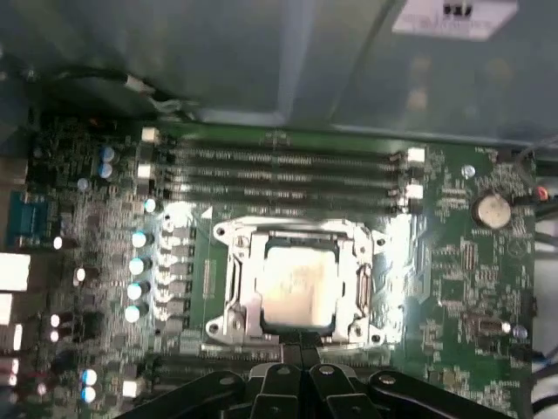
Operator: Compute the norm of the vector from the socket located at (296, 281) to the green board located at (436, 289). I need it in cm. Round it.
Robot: 9 centimeters
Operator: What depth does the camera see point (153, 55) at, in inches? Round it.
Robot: 6 inches
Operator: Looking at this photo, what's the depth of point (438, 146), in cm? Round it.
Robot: 21 centimeters
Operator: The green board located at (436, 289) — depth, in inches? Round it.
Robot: 8 inches
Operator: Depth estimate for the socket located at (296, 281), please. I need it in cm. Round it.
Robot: 20 centimeters
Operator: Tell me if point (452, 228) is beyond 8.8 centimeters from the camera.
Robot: Yes
